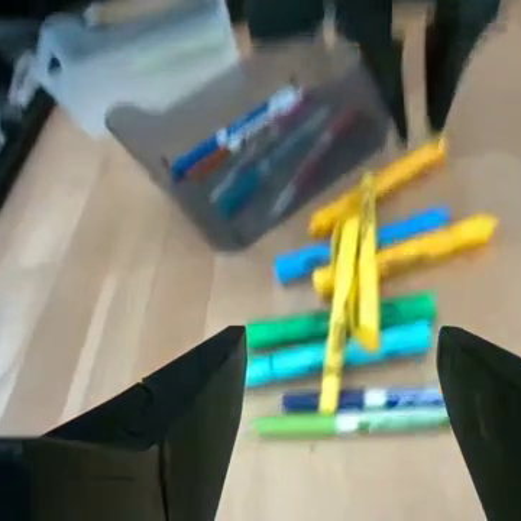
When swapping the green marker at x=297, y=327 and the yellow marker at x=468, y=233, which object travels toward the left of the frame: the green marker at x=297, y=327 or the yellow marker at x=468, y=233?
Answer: the yellow marker
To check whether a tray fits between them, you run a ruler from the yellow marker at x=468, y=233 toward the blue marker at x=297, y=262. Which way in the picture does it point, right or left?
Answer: left
